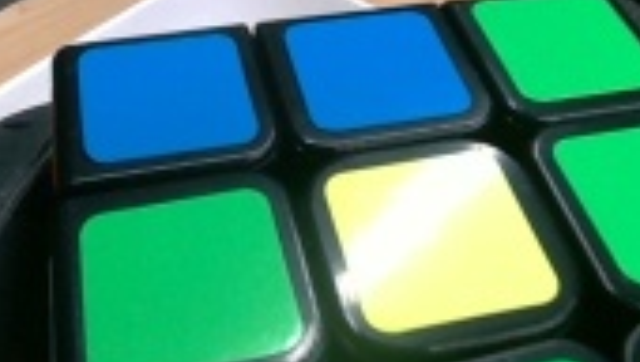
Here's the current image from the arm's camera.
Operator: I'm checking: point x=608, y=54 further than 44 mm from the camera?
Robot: Yes
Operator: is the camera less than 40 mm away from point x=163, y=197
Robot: No
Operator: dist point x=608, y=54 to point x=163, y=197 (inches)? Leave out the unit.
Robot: 2.0
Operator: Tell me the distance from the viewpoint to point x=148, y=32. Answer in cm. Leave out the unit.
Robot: 25.8
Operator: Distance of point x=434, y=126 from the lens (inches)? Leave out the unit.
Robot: 3.3
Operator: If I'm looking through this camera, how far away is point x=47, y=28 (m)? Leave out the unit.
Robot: 0.446
